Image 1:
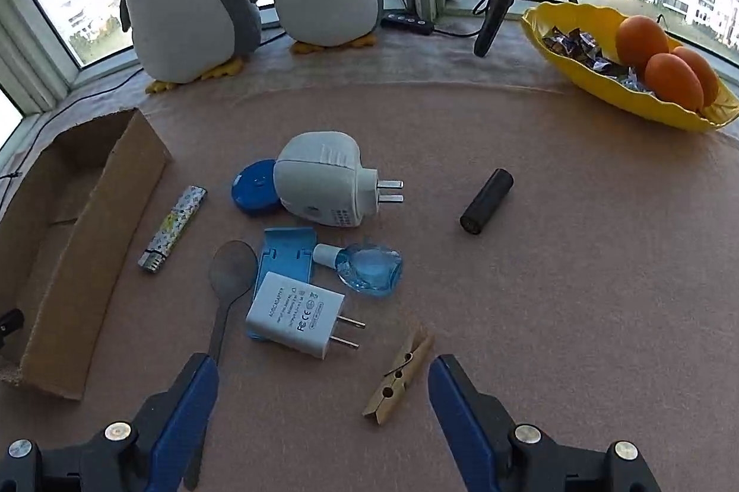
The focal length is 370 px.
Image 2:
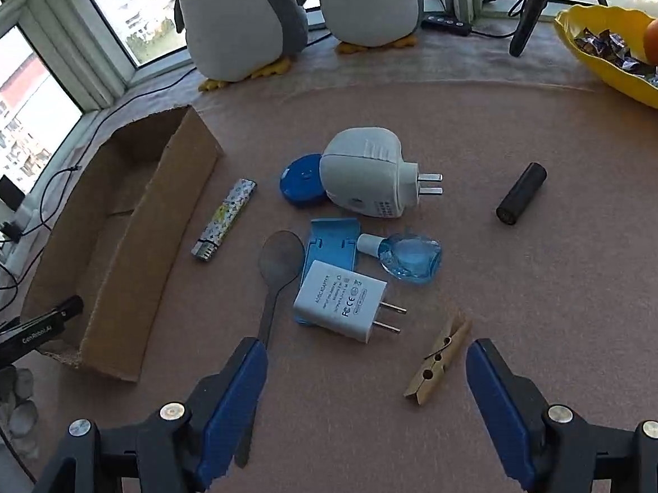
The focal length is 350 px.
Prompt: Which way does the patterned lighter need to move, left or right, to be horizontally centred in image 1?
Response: Right.

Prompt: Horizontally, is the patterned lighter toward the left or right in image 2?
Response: Left.

